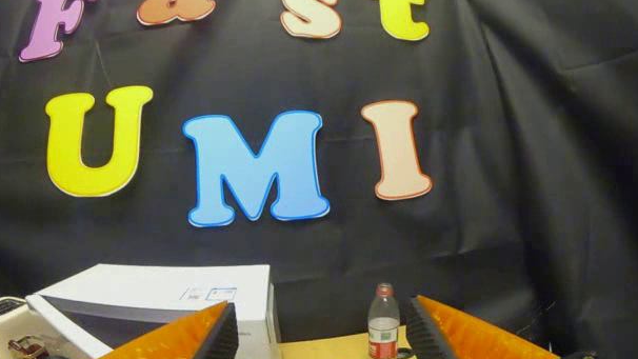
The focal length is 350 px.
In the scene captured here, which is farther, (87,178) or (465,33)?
(465,33)

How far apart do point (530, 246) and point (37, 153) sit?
139.7cm

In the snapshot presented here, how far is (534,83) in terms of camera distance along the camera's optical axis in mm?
746

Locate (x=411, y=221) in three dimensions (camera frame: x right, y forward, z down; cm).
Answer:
(24.3, 85.8, 12.8)

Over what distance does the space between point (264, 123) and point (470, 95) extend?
1.950ft

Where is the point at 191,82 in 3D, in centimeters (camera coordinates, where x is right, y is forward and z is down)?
(-32.5, 77.6, -27.6)

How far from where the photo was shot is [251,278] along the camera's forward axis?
2.005 feet

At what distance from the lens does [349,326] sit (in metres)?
0.807

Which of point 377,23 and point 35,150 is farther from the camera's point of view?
point 377,23

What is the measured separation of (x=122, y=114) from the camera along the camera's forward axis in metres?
0.728

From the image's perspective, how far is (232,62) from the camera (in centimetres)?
80.0

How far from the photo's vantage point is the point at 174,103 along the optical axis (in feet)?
2.508

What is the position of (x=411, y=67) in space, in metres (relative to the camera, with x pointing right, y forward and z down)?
(0.266, 0.892, -0.361)

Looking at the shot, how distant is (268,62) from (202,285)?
2.058 feet

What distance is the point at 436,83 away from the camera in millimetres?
891

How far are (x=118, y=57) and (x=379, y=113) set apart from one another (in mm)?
736

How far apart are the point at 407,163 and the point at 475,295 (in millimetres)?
476

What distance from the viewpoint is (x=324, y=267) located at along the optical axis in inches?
32.08

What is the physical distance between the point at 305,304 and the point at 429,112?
672mm

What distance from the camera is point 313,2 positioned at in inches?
33.46
